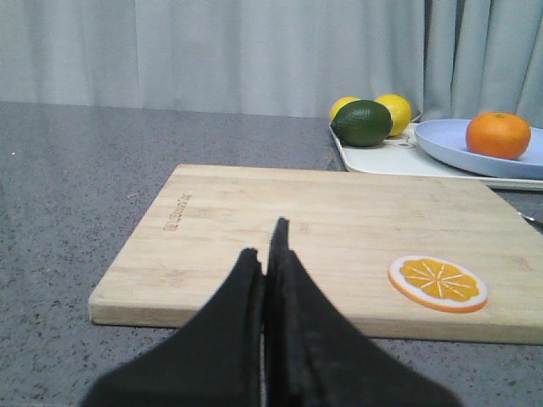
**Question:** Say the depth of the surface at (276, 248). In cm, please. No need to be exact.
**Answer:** 12 centimeters

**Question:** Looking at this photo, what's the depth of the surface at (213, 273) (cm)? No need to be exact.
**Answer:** 26 centimeters

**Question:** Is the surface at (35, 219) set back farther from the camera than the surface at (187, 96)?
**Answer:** nope

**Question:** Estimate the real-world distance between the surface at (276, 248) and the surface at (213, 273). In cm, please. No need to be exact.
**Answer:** 15 centimeters

